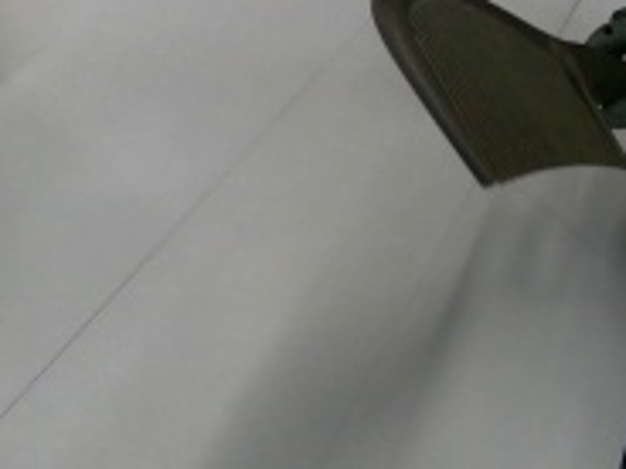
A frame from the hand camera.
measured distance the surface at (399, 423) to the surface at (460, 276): 0.076 metres
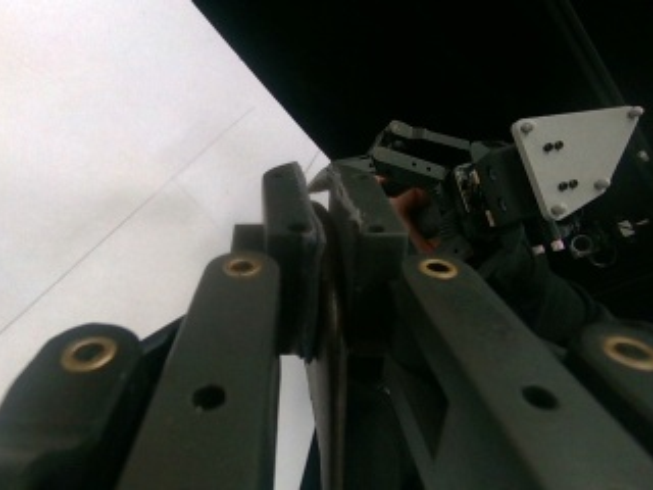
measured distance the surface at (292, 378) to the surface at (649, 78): 1.277 metres
